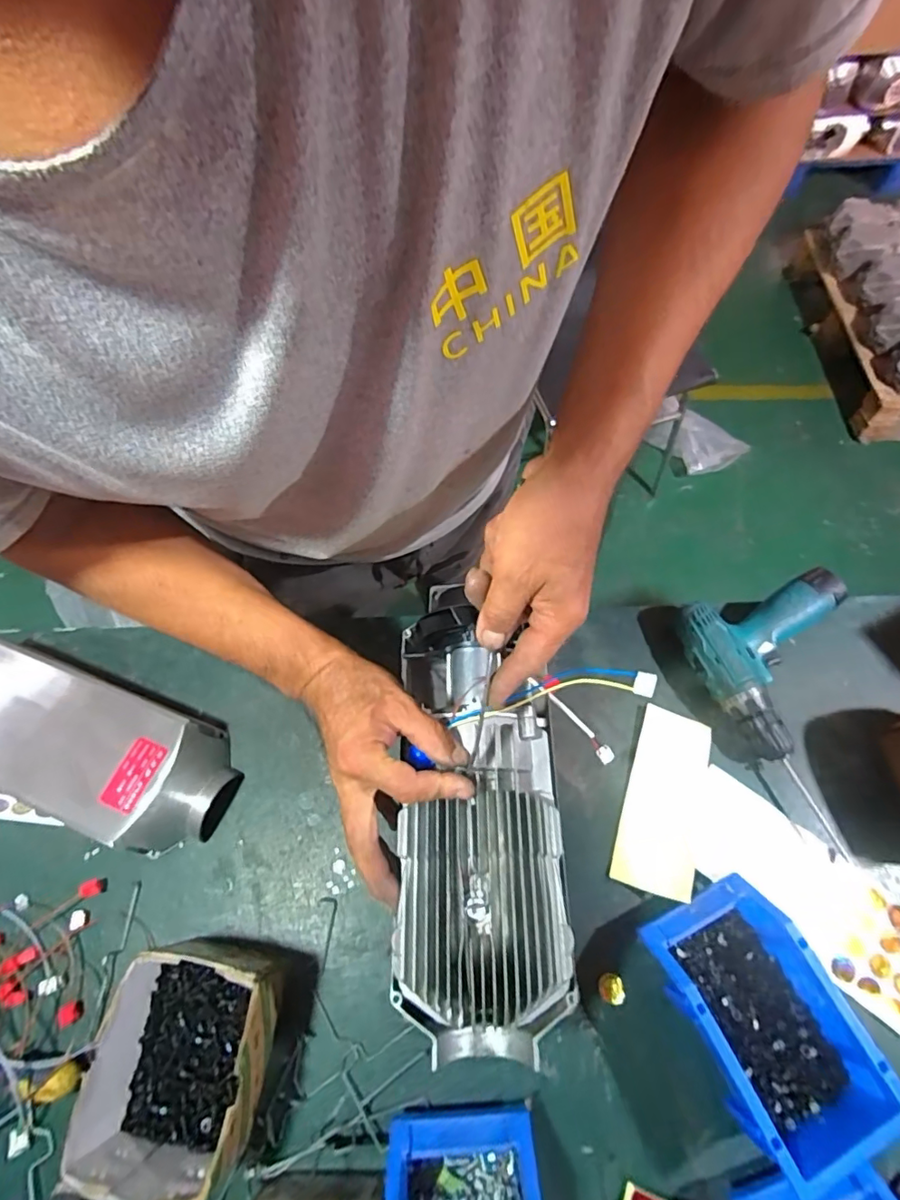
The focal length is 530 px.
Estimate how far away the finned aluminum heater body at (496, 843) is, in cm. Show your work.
Endpoints: (456, 586), (453, 1063)
Real size ≈ 39.1 cm
Apparent size = √((456 − 453)² + (1063 − 586)²) = 477 px
Depth = focal length × real size / apparent size = 530 × 39.1 / 477 = 43.4 cm
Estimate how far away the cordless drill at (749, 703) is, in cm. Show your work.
Endpoints: (829, 571), (838, 853)
Real size ≈ 31.0 cm
Apparent size = √((838 − 829)² + (853 − 571)²) = 282 px
Depth = focal length × real size / apparent size = 530 × 31.0 / 282 = 58.3 cm
